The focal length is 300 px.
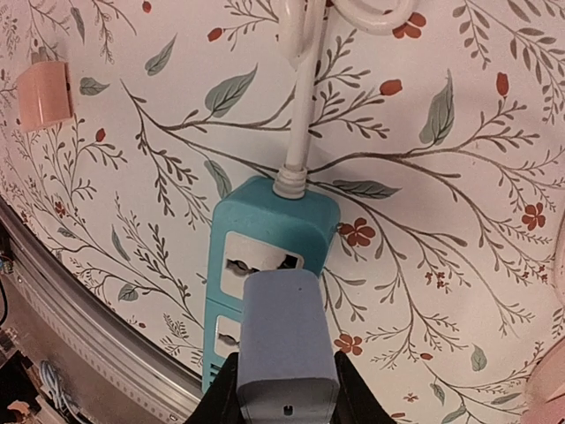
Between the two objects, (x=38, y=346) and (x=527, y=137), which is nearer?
(x=527, y=137)

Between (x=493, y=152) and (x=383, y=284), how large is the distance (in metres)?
0.082

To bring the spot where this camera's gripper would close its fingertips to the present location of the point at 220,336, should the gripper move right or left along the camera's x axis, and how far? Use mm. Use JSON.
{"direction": "left", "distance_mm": 34}

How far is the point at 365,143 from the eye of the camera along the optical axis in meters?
0.122

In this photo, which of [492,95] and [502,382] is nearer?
[492,95]

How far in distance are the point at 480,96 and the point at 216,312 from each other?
0.507 feet

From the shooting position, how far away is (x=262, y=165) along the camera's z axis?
0.458 ft

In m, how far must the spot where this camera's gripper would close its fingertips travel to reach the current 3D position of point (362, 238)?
0.069

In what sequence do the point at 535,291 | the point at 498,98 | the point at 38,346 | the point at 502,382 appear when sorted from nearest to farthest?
1. the point at 498,98
2. the point at 535,291
3. the point at 502,382
4. the point at 38,346

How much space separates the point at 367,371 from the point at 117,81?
0.233 m

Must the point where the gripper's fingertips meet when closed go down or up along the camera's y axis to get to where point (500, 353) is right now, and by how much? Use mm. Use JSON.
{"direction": "down", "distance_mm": 35}

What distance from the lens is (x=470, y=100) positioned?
3.99 inches

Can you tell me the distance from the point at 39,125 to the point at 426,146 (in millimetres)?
222

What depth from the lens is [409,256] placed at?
0.438ft

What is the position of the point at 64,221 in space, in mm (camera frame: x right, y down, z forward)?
(-186, 9, 209)

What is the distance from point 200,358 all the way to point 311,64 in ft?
0.710

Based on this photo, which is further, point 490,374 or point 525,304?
point 490,374

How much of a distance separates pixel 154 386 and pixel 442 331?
285mm

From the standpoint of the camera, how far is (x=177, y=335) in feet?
0.689

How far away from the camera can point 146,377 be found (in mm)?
261

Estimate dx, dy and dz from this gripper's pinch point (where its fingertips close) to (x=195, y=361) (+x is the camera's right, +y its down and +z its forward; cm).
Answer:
(-7.3, 7.0, 12.4)

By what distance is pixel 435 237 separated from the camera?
0.127 m

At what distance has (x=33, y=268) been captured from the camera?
271 mm

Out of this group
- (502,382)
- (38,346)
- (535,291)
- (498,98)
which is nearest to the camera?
(498,98)

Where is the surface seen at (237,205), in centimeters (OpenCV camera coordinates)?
(-1.8, -0.2, 11.6)

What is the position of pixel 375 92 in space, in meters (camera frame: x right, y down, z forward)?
(0.037, -0.048, 0.113)

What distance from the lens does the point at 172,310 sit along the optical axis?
0.200 metres
